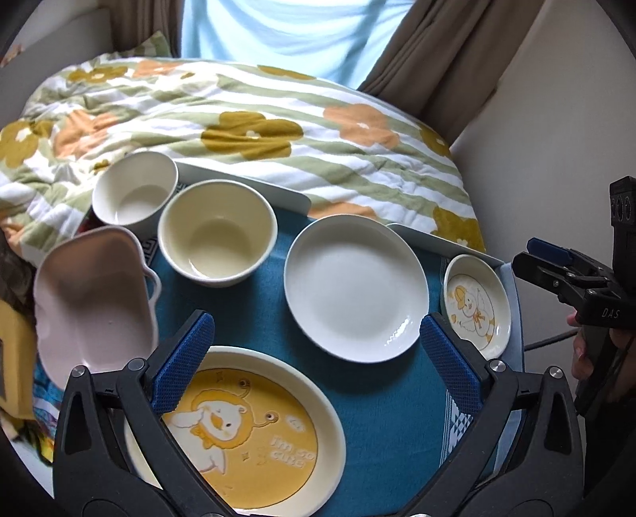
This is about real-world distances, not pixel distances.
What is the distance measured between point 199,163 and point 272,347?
48.4cm

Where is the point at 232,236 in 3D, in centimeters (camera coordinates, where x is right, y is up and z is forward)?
(-9.3, 0.9, 25.5)

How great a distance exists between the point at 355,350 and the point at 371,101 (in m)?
0.991

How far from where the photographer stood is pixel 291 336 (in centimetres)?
23.4

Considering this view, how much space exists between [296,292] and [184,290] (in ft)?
0.385

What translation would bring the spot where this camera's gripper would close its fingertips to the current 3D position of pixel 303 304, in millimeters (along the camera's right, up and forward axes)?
(-15, -25, 111)

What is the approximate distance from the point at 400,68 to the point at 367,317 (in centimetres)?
113.0

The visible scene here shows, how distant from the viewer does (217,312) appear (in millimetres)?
224

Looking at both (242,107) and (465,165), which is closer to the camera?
(242,107)

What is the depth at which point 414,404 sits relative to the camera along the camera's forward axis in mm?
227

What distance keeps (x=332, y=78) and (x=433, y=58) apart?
56.1cm

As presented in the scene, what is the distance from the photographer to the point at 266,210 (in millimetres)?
235

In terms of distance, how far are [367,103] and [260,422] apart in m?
1.040

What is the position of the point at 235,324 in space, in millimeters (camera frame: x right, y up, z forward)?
(-82, -78, 223)

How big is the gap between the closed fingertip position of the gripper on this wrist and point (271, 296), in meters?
0.128

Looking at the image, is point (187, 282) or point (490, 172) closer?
point (187, 282)

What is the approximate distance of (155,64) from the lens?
27.01 inches

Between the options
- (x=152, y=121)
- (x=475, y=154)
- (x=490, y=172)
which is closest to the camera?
(x=152, y=121)

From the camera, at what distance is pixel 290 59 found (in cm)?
102.2

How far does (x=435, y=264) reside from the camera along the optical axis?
13.12 inches

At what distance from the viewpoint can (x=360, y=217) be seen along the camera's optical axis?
0.970ft

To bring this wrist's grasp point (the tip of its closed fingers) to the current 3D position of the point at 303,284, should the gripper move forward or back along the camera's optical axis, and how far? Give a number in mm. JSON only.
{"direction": "forward", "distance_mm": 124}

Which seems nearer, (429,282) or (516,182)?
(429,282)

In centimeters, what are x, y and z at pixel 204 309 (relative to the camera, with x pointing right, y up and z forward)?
(-11.4, -6.4, 22.1)

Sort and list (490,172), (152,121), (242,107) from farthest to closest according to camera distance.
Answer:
(490,172)
(242,107)
(152,121)

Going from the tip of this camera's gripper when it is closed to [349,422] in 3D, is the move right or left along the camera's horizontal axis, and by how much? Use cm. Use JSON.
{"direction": "right", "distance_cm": 3.2}

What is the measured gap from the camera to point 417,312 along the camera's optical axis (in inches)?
10.54
